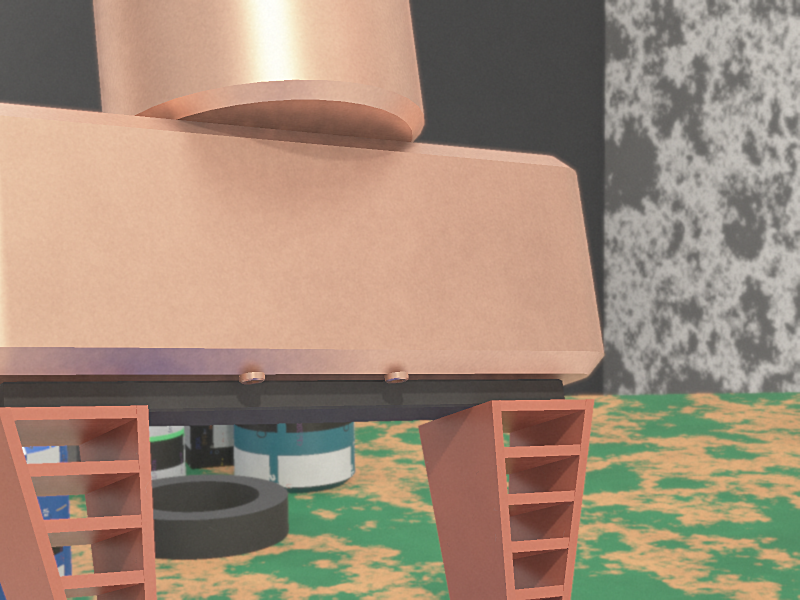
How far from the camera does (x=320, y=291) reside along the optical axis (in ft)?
1.05

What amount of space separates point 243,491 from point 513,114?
3.66 m

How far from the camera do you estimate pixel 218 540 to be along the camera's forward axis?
0.93m

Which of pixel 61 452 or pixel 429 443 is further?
pixel 61 452

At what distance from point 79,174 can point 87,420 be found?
46 millimetres

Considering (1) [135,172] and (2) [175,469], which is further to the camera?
(2) [175,469]

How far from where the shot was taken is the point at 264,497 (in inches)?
38.46

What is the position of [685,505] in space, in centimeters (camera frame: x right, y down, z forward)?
(18.7, 13.5, 103.9)

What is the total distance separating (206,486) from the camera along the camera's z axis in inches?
40.16

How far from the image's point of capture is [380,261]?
1.081 ft

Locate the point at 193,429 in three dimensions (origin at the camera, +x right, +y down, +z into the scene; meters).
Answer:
(-0.150, 0.094, 1.149)

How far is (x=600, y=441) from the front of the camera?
122.9 cm

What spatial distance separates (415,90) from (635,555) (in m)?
0.64

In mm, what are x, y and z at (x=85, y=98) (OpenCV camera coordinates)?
(-779, -499, 3929)

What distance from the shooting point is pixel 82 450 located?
31.6 cm

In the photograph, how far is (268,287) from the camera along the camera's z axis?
0.31 m

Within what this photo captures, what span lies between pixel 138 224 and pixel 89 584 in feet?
0.22

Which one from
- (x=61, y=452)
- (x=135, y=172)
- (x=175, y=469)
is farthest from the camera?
(x=175, y=469)

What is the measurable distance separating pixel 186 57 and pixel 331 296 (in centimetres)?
5.6

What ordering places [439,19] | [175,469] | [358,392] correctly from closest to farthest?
[358,392] < [175,469] < [439,19]

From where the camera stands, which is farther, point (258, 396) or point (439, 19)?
point (439, 19)

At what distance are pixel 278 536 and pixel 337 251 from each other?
66.0 cm

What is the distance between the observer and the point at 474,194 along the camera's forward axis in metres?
0.35
